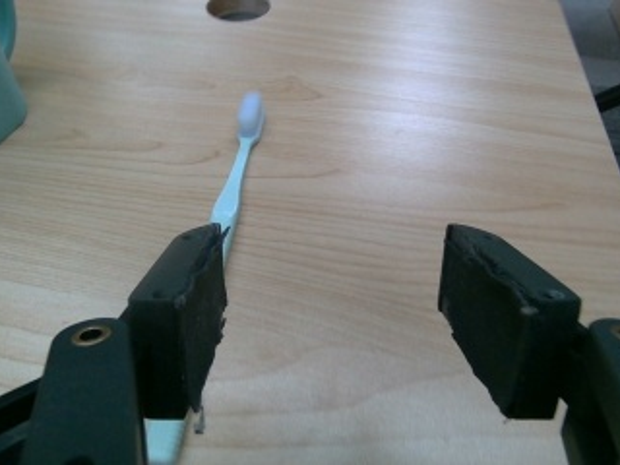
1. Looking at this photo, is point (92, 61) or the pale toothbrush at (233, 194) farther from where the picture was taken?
Point (92, 61).
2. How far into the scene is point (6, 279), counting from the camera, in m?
0.176 metres.
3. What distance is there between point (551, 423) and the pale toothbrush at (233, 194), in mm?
159 millimetres.
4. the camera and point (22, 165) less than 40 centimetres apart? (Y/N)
Y.
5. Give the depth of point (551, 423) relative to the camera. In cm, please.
14.9 centimetres.
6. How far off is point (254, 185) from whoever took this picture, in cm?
21.3 centimetres.
